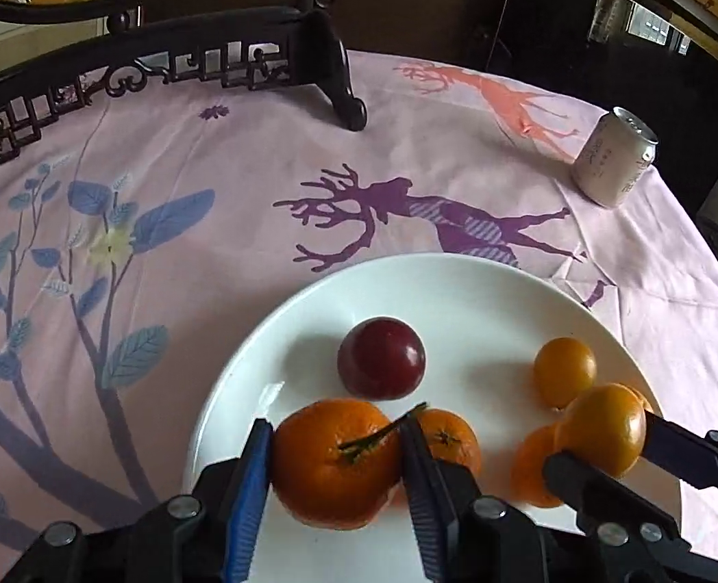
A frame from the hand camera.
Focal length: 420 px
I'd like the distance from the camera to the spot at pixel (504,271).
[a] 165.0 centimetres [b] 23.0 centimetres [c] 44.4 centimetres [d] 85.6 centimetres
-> b
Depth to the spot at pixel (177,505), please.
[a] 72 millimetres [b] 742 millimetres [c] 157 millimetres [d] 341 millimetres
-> a
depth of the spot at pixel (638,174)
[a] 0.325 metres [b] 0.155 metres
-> a
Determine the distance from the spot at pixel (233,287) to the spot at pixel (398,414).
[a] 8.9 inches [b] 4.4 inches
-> b
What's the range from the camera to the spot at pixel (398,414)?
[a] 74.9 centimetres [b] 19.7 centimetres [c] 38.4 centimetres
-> b
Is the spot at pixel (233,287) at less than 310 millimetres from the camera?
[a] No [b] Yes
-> b
